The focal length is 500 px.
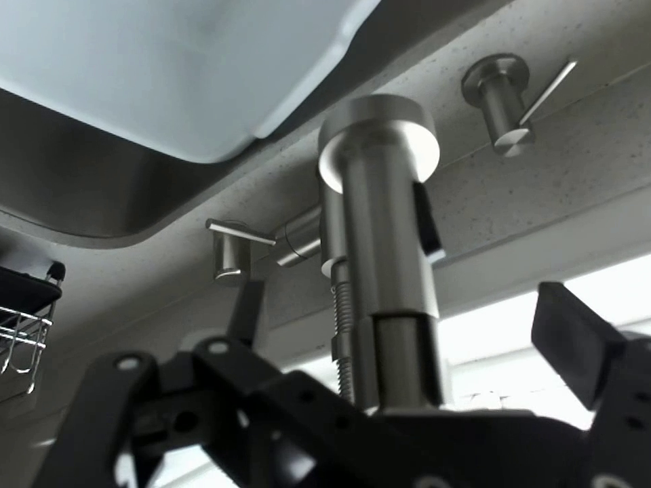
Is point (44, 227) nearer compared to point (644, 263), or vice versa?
point (644, 263)

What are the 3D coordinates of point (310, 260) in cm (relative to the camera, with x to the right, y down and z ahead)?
(-1.8, 1.9, 57.9)

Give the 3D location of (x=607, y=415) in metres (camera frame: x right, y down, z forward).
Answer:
(0.049, 0.030, 0.088)

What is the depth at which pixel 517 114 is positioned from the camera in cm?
38.4

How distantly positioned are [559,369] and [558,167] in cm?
32.9

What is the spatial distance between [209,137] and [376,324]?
0.423 m

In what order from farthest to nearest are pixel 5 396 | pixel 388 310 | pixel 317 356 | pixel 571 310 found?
1. pixel 5 396
2. pixel 317 356
3. pixel 388 310
4. pixel 571 310

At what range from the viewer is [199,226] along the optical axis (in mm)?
587

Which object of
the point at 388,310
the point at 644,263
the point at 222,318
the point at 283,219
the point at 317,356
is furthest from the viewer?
the point at 222,318

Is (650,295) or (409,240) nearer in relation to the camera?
(409,240)

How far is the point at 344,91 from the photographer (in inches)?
17.76

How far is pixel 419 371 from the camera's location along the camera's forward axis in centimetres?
15.6

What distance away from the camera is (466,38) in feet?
1.270

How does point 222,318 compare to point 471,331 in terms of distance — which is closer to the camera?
point 471,331

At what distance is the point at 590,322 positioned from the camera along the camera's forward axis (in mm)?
133

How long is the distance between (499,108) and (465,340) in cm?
20.8

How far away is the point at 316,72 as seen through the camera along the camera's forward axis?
434 millimetres

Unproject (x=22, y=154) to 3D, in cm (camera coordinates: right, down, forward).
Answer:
(-38.1, -11.2, 61.1)

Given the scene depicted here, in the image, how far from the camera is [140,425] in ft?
0.324

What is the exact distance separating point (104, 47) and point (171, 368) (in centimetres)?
51.0

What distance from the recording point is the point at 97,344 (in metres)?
0.854

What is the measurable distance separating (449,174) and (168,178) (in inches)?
13.44

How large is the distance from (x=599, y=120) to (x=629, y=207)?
99mm
